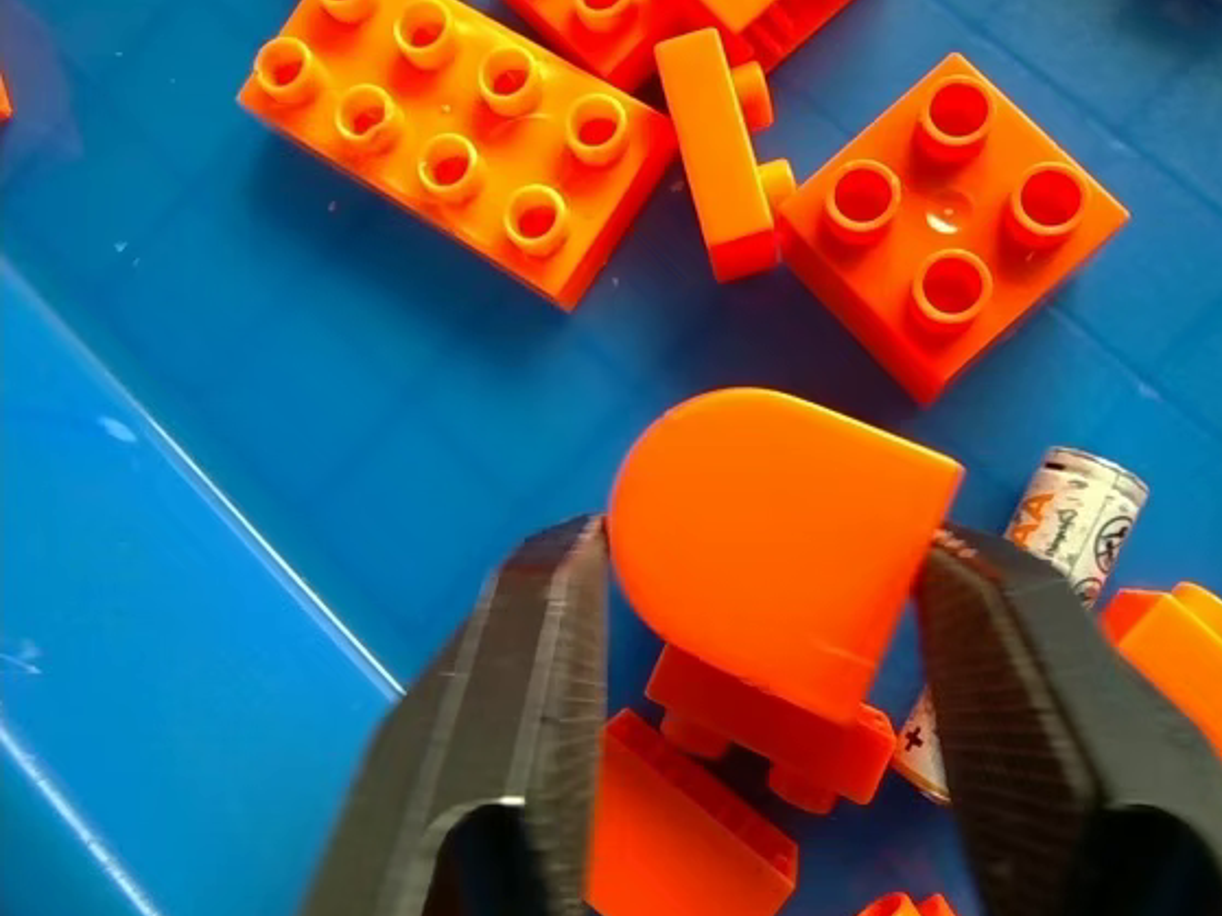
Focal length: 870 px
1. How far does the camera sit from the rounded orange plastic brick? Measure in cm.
approx. 9.1 centimeters
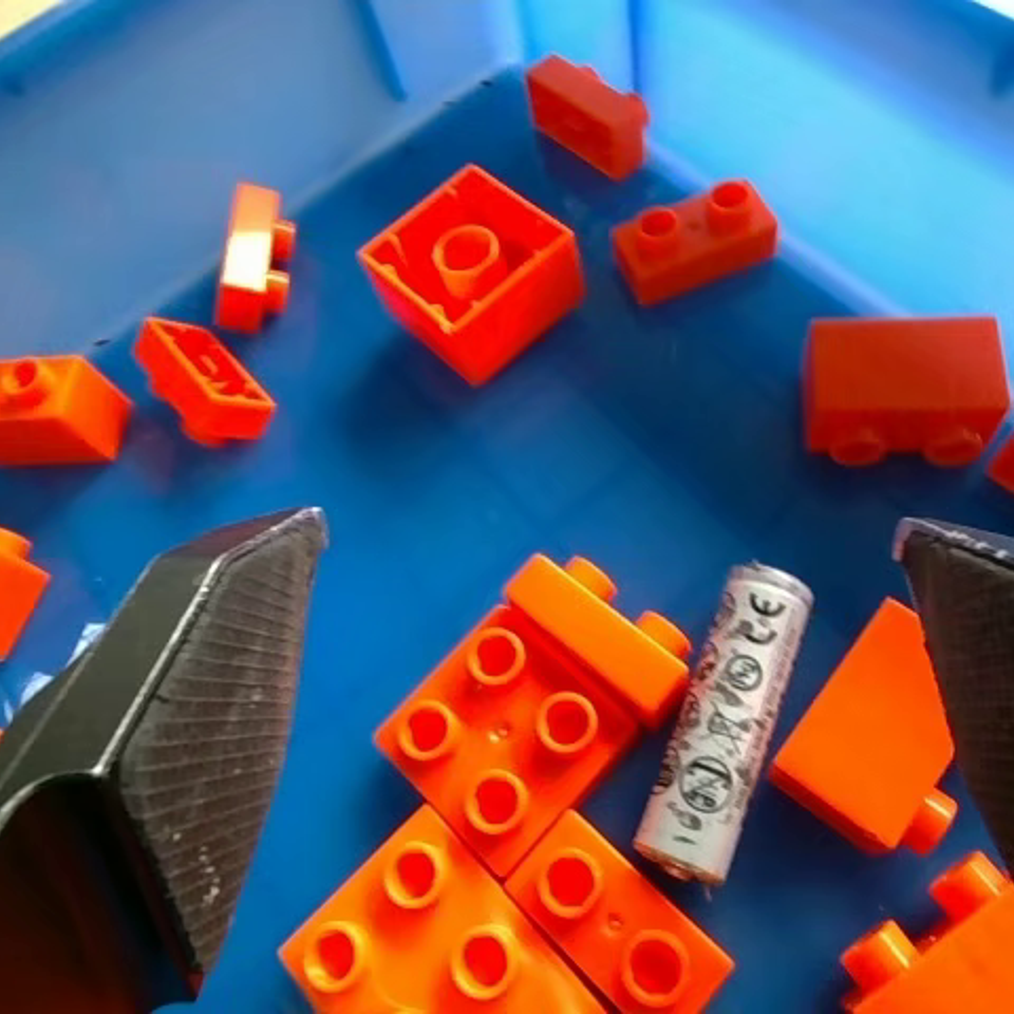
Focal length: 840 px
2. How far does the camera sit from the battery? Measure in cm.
approx. 12.4 centimeters
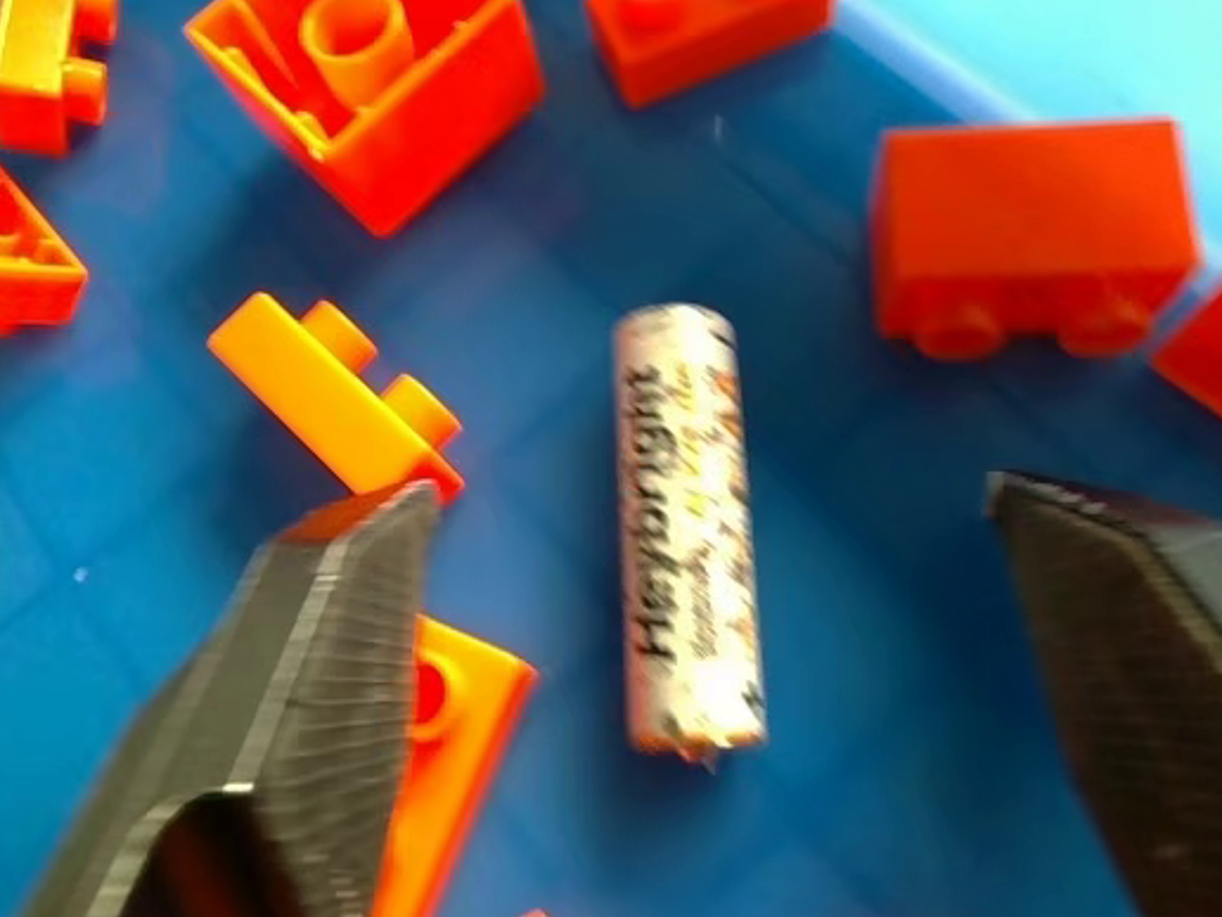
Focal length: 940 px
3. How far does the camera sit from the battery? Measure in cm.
approx. 9.8 centimeters
